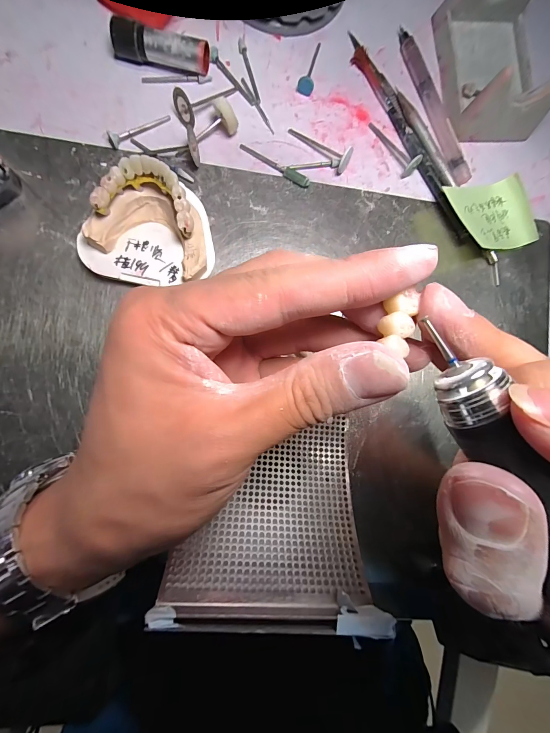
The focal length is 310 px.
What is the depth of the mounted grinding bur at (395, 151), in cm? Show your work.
Edge pixels: (370, 122), (405, 177)
Actual span: about 4.7 cm
Span in the image = sqrt((405 - 370)^2 + (177 - 122)^2) = 65 px
Depth = focal length * actual span / span in the image = 310 * 4.7 / 65 = 22.4 cm
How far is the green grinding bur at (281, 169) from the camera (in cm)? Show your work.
Edge pixels: (242, 144), (308, 187)
Actual span: about 5.4 cm
Span in the image = sqrt((308 - 242)^2 + (187 - 144)^2) = 79 px
Depth = focal length * actual span / span in the image = 310 * 5.4 / 79 = 21.2 cm
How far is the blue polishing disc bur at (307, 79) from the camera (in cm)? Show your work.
Edge pixels: (319, 42), (304, 96)
Actual span: about 4.0 cm
Span in the image = sqrt((319 - 304)^2 + (96 - 42)^2) = 56 px
Depth = focal length * actual span / span in the image = 310 * 4.0 / 56 = 22.1 cm
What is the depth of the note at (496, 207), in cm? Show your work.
Edge pixels: (458, 218), (528, 200)
Actual span: about 5.2 cm
Span in the image = sqrt((528 - 458)^2 + (218 - 200)^2) = 72 px
Depth = focal length * actual span / span in the image = 310 * 5.2 / 72 = 22.4 cm
